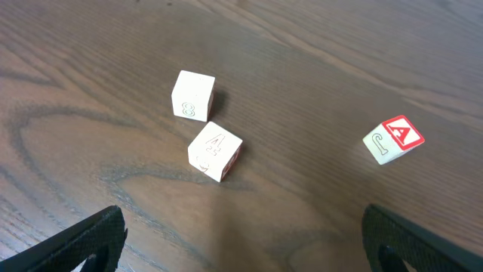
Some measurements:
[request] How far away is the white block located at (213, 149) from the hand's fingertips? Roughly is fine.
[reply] About 0.09 metres from the white block located at (213, 149).
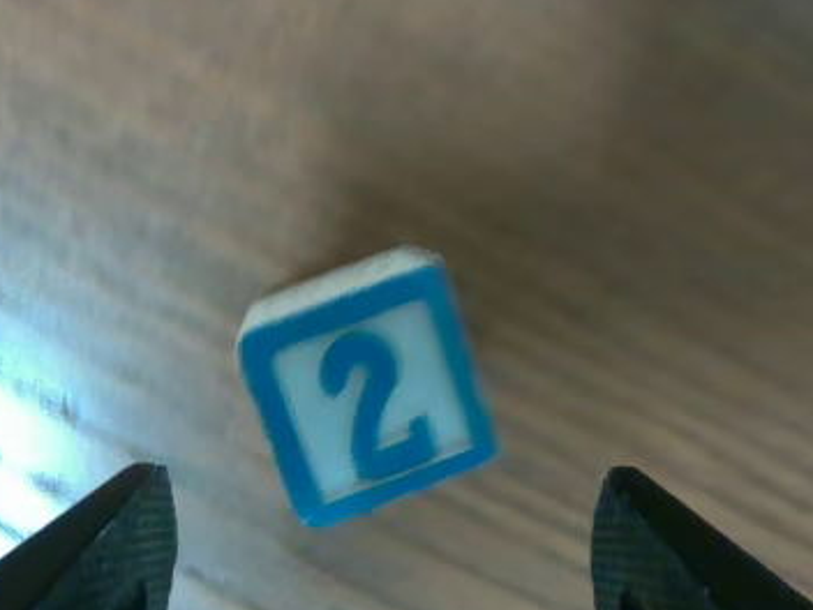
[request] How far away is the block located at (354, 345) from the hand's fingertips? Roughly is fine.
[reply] About 0.02 metres from the block located at (354, 345).
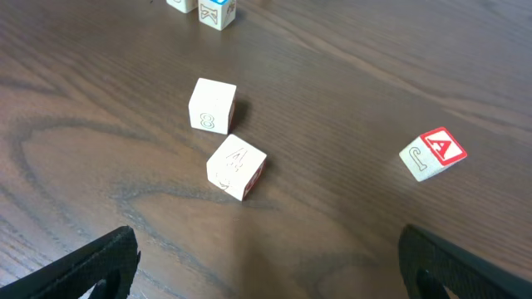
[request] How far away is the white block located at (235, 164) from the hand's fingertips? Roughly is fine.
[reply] About 0.09 metres from the white block located at (235, 164).
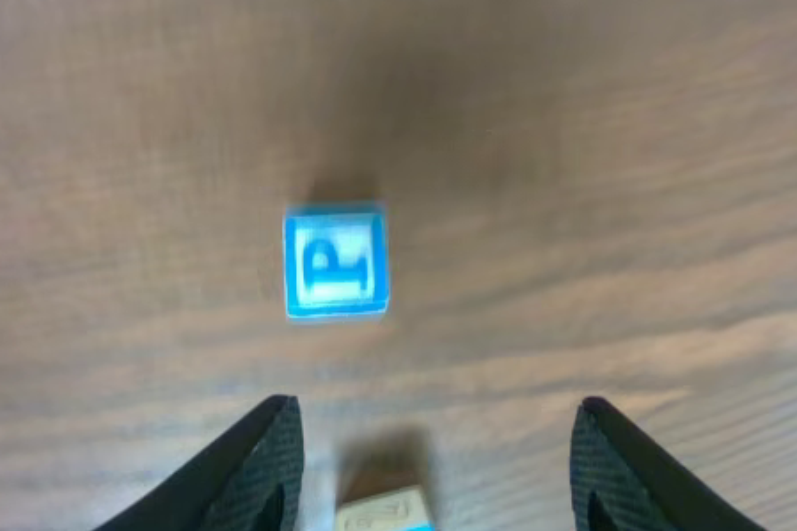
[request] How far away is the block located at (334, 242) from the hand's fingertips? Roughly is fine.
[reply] About 0.09 metres from the block located at (334, 242).
